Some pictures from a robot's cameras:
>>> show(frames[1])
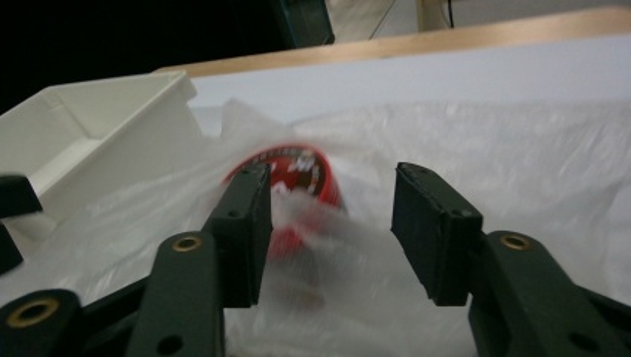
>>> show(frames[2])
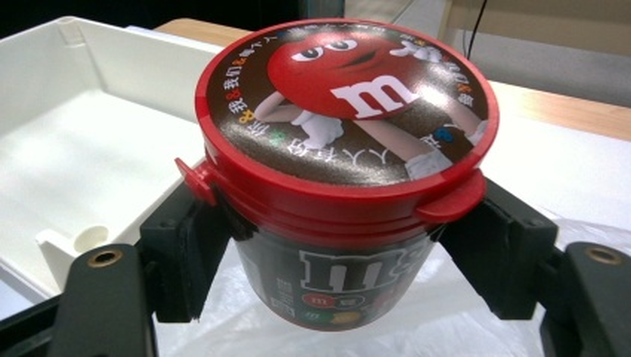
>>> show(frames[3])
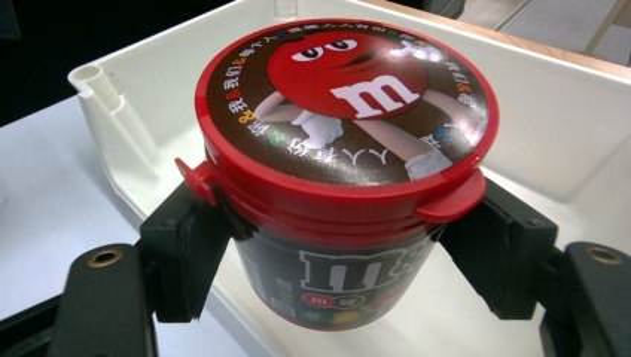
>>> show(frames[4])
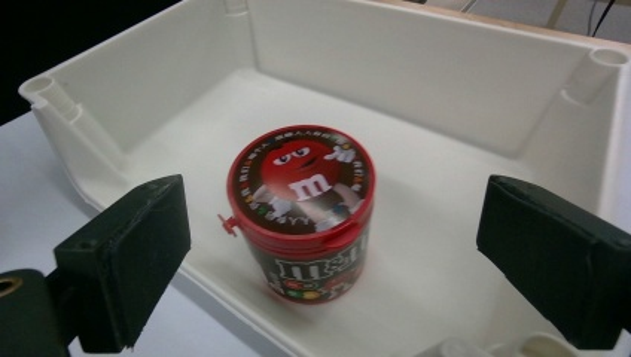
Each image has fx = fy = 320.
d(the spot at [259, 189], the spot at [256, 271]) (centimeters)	8
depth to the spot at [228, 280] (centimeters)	19
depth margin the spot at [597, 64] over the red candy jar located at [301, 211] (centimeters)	4
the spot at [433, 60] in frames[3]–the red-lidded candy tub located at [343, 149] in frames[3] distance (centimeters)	4
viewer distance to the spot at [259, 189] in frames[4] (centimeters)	13
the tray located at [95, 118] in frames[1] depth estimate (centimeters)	45
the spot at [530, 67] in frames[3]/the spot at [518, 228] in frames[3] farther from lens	spot at [530, 67] in frames[3]
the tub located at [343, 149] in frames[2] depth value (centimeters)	6
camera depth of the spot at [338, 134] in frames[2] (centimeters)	7
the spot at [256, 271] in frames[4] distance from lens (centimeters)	19
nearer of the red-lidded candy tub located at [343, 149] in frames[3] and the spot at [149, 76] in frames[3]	red-lidded candy tub located at [343, 149] in frames[3]
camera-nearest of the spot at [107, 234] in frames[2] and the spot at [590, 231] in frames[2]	spot at [107, 234] in frames[2]
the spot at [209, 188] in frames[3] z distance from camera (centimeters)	8
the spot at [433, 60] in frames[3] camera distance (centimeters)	9
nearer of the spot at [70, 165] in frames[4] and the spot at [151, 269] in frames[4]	spot at [151, 269] in frames[4]
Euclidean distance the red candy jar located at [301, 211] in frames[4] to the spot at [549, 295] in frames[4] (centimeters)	8
